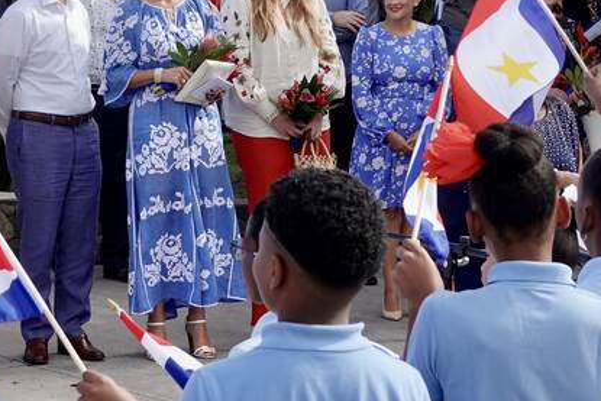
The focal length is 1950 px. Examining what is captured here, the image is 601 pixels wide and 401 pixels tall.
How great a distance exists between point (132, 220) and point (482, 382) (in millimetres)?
5609

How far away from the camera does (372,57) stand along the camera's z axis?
1013 centimetres

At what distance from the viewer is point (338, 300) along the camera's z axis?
3.26 m

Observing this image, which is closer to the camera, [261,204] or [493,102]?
[261,204]

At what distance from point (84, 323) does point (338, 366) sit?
20.8 ft

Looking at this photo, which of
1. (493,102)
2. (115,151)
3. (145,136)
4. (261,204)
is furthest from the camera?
(115,151)

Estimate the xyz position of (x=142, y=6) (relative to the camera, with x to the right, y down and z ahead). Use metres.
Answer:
(-0.73, -0.90, 9.06)

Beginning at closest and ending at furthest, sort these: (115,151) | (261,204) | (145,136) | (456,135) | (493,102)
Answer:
(261,204)
(456,135)
(493,102)
(145,136)
(115,151)

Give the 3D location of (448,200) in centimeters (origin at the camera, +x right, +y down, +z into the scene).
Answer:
(75, 0, 997)

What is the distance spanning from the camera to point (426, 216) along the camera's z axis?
5.40 m

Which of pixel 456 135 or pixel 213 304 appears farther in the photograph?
pixel 213 304

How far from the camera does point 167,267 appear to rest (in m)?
9.23

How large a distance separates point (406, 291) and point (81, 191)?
5319 mm

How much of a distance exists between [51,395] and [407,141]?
8.42 ft

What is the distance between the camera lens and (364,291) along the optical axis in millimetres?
10870

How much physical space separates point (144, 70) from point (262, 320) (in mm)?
5716

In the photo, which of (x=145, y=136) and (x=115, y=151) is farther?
(x=115, y=151)

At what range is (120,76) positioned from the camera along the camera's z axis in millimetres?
9063

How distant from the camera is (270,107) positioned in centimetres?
941

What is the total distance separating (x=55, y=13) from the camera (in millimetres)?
8996

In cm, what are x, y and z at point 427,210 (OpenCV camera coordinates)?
(35, 3, 538)

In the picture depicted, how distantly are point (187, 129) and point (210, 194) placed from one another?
350mm

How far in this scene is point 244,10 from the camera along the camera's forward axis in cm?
941
